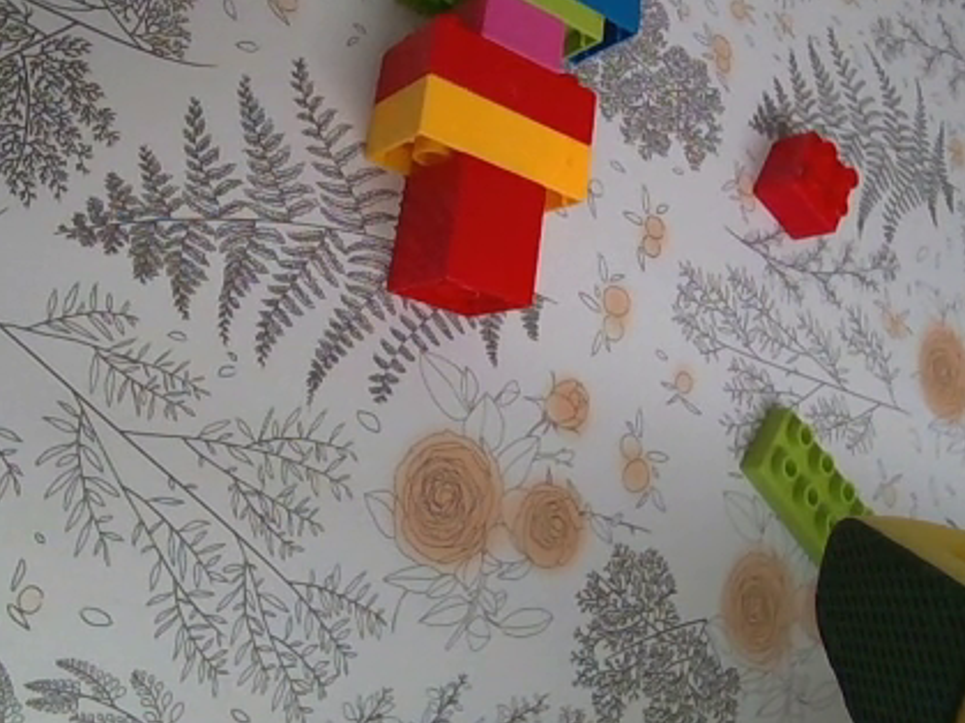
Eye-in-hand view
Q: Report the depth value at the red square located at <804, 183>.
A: I'd say 0.360 m.
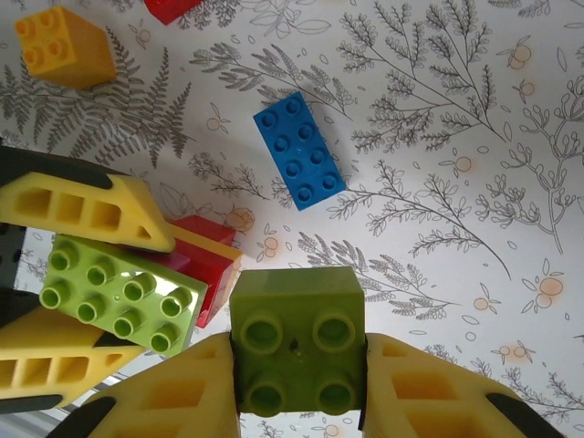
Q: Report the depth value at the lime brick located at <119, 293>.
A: I'd say 0.139 m.
